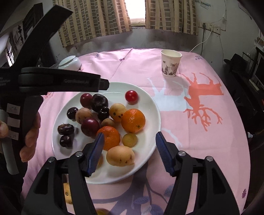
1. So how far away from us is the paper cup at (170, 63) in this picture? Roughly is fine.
11 inches.
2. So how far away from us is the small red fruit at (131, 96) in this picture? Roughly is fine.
9 inches.
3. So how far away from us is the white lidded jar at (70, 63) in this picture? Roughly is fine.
17 inches.
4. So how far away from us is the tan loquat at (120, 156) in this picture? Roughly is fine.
5 inches.
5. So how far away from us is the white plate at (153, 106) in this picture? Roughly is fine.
8 inches.
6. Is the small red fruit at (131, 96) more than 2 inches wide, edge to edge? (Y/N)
N.
